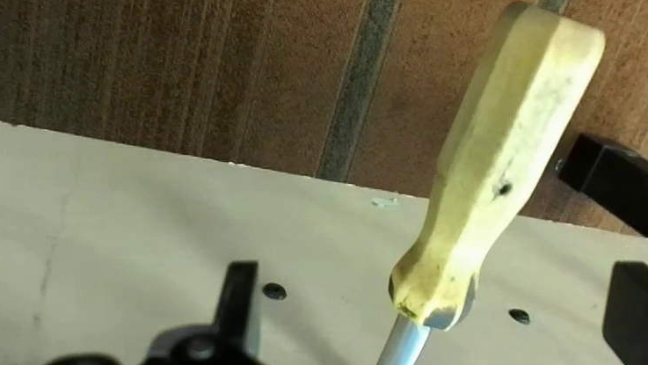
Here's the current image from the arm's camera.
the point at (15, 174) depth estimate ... 37 cm
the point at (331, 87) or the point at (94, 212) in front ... the point at (94, 212)
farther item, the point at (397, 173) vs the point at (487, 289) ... the point at (397, 173)
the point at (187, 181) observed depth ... 44 cm
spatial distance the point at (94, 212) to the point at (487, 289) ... 26 cm
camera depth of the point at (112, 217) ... 37 cm
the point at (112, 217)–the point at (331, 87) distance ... 77 cm
